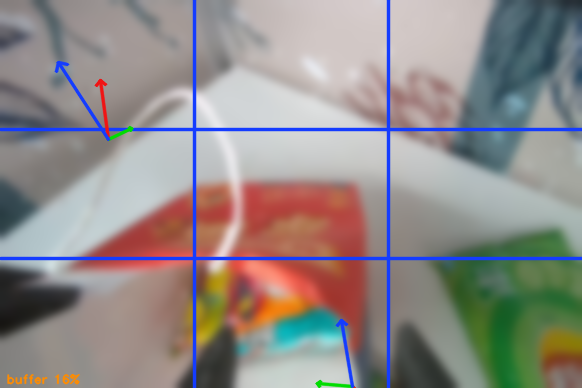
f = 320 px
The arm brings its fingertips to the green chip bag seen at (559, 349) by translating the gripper 23.0 cm to the right, 19.5 cm down and 12.5 cm forward.
